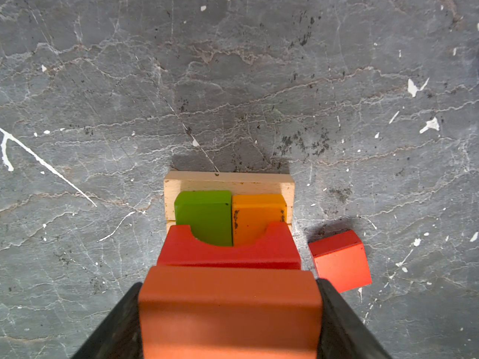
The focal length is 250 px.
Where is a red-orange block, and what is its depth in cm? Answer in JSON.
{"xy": [337, 252], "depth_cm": 15.1}
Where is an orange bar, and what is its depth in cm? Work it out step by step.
Position in the image: (220, 319)
Opposite edges: (139, 315), (320, 322)
Span in pixels = sqrt((320 - 139)^2 + (322 - 315)^2) = 181 px
Real span ≈ 5.9 cm
Depth = focal length * real span / span in pixels = 250 * 5.9 / 181 = 8.1 cm
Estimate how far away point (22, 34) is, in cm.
13.8
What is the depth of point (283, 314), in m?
0.081
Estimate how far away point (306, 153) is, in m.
0.152
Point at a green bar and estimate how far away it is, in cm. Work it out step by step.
Position in the image: (203, 208)
Opposite edges: (175, 219), (231, 218)
Span in pixels = sqrt((231 - 175)^2 + (219 - 218)^2) = 56 px
Real span ≈ 2.9 cm
Depth = focal length * real span / span in pixels = 250 * 2.9 / 56 = 12.9 cm
